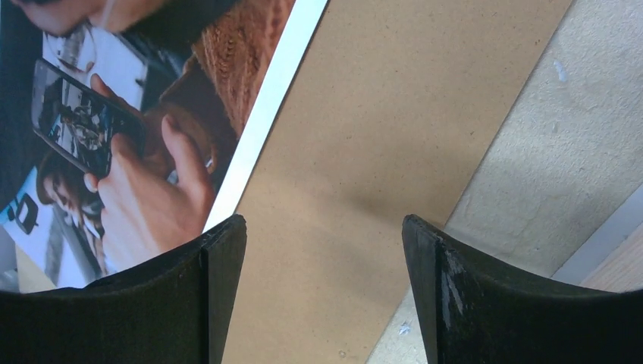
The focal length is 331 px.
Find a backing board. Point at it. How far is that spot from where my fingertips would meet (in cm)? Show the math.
Where the fingertips would meet: pixel (324, 221), depth ≈ 15.0 cm
Backing board: pixel (364, 137), depth ≈ 17.0 cm
Ahead = object depth - fingertip depth = 17.0 - 15.0 = 2.0 cm
Right of the fingertips ≈ 2.1 cm
Down from the fingertips ≈ -4.1 cm
Straight-line distance = √(ahead² + right² + down²) = √(2.0² + 2.1² + (-4.1)²) = 5.0 cm
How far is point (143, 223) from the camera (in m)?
0.26
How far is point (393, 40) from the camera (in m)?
0.15
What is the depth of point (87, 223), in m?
0.29
